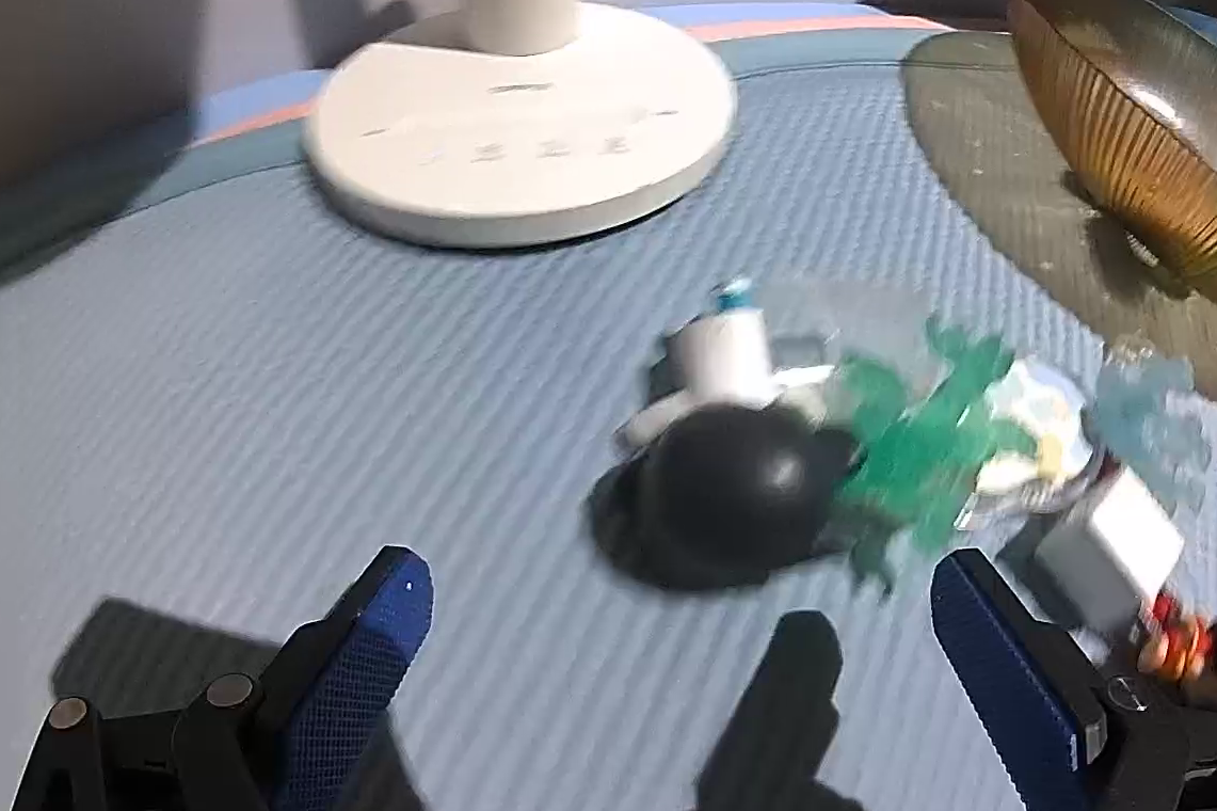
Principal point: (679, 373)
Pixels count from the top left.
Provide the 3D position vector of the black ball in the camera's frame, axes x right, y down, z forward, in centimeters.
[1.2, 2.1, 11.7]

